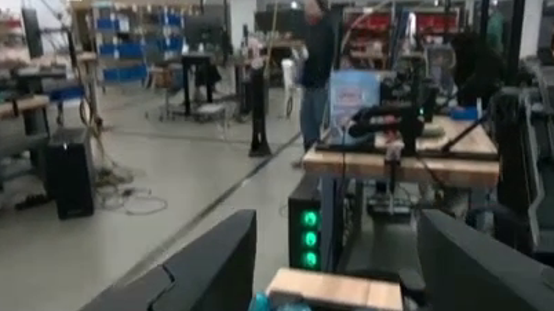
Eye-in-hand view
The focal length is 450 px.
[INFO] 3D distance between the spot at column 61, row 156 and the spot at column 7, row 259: 0.77 m
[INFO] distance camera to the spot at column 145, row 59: 6.41 m
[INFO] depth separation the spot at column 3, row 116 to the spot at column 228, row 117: 3.03 m
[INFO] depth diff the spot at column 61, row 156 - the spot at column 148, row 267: 0.55 m
